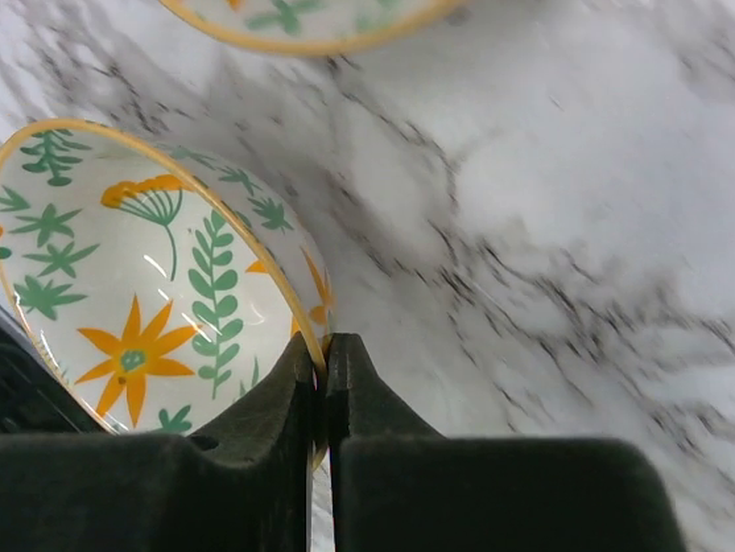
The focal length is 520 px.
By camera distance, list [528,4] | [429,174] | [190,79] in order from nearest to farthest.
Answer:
[528,4], [429,174], [190,79]

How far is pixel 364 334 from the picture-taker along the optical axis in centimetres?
18.5

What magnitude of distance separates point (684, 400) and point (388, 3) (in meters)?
0.134

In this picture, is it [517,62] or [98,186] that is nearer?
[517,62]

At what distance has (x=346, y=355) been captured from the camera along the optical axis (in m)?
0.120

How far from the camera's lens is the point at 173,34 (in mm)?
173

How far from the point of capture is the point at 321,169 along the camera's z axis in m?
0.170

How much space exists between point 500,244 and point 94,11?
6.48 inches

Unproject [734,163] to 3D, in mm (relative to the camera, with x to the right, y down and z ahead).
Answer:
(89, -27, 127)

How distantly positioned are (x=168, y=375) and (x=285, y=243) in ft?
0.296

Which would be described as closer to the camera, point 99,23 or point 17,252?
point 17,252

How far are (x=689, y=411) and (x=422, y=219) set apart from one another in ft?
0.312

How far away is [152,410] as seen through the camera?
0.588ft

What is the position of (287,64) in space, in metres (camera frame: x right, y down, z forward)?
(-0.025, -0.066, 0.161)

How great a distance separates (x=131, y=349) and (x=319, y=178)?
92 millimetres

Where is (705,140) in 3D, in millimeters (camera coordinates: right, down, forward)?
(82, -33, 128)

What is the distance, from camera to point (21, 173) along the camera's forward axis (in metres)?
0.144

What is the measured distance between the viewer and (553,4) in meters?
0.130

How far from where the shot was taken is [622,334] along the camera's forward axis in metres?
0.151

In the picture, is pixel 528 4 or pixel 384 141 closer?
pixel 528 4

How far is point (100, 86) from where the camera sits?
0.192m

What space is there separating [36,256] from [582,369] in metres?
0.178

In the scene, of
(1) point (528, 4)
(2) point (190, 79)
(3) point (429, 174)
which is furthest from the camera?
(2) point (190, 79)
